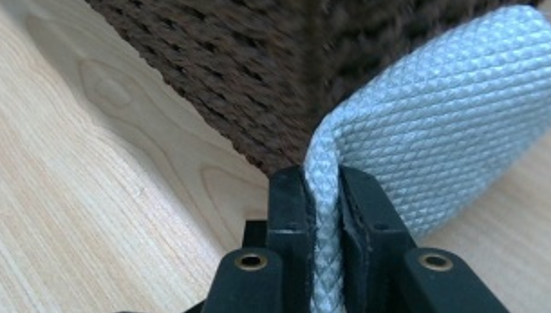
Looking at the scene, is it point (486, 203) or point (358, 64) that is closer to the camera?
point (358, 64)

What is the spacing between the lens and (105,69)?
201mm

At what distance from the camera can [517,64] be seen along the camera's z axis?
0.099 metres

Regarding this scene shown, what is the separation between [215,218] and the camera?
15.2 centimetres

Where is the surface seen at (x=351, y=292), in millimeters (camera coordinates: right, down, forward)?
(16, 29, 81)

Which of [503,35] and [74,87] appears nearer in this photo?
[503,35]

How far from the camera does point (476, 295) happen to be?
0.195ft

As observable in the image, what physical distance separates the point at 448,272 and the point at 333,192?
0.109 feet

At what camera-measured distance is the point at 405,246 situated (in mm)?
73

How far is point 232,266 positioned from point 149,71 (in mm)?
152

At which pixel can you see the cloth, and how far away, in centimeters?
(465, 104), 9.8 centimeters

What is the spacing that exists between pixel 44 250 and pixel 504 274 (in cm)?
17.0

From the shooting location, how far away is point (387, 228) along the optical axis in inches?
2.90

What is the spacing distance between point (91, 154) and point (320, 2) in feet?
0.434

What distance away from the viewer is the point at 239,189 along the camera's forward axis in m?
0.158

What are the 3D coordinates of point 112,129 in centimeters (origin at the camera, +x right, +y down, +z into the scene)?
(-7.4, -1.2, 18.0)

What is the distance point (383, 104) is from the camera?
9.6 cm

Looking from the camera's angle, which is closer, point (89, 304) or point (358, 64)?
point (358, 64)
